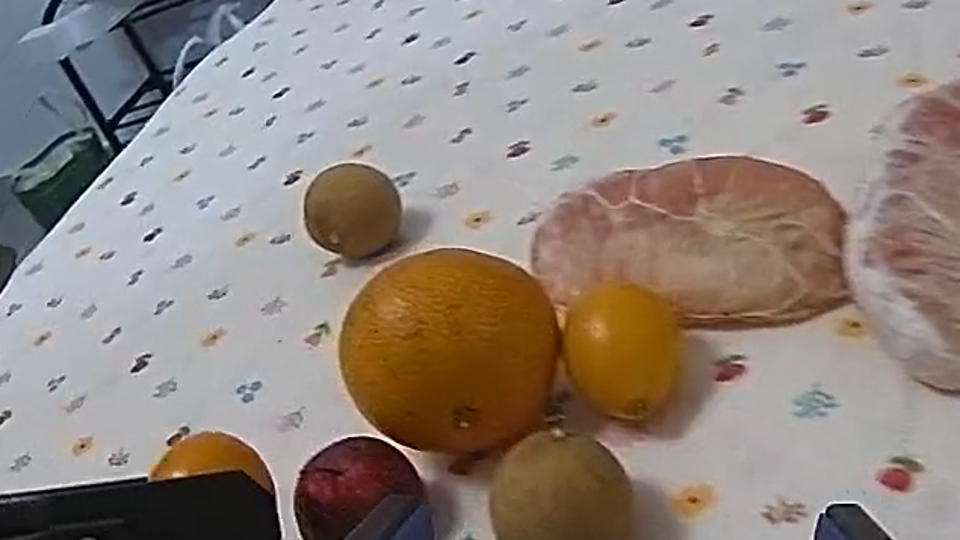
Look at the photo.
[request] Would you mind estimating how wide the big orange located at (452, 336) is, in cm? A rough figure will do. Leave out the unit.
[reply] 4
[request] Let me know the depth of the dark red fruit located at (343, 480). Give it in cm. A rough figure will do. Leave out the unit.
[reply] 20
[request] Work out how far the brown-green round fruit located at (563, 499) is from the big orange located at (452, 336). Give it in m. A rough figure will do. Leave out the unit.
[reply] 0.04
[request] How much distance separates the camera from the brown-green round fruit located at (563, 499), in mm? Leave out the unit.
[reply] 182
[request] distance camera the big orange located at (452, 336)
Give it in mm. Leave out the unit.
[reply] 208
